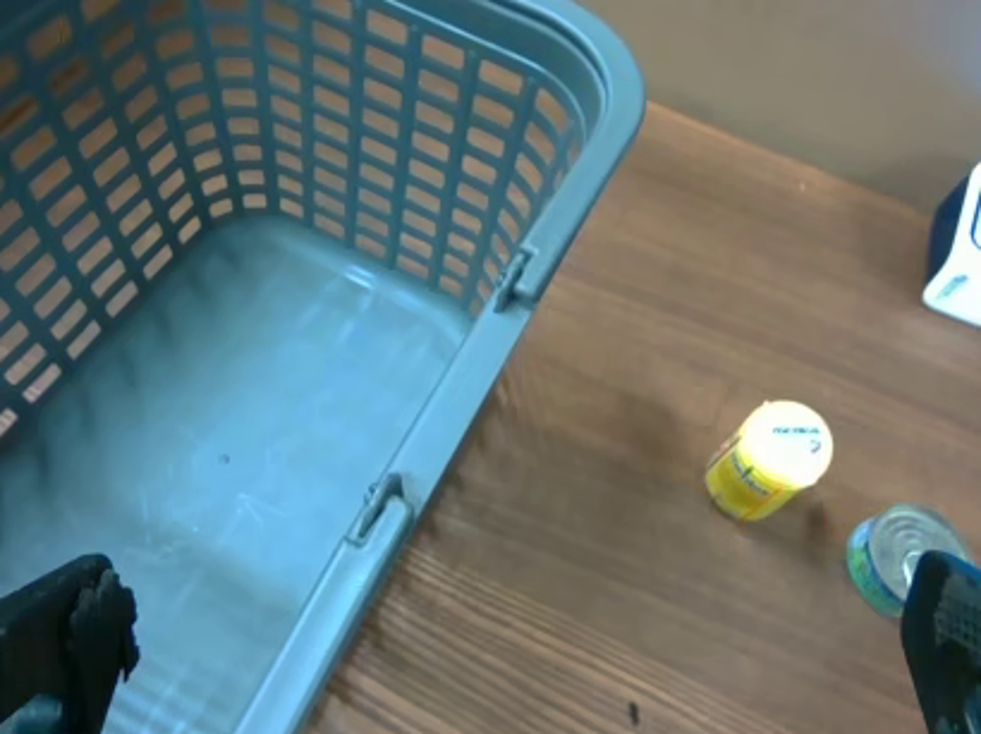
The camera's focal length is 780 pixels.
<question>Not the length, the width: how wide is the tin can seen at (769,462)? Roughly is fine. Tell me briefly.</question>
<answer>Maybe 5 centimeters.</answer>
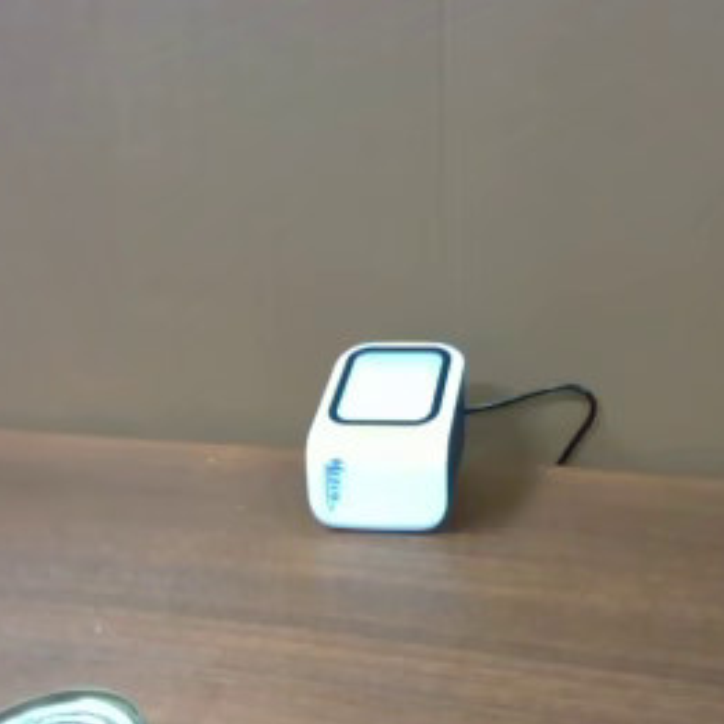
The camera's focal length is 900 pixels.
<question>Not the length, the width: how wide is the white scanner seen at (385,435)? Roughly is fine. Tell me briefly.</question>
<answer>Maybe 10 centimeters.</answer>
